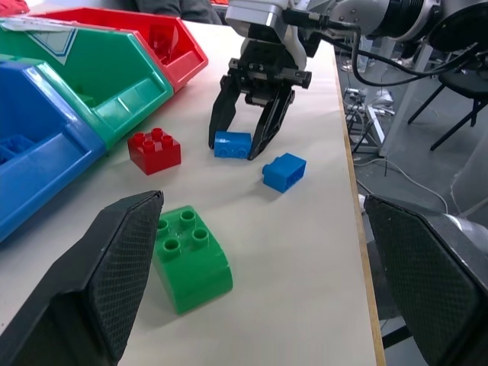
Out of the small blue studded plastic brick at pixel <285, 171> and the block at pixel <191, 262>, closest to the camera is the block.
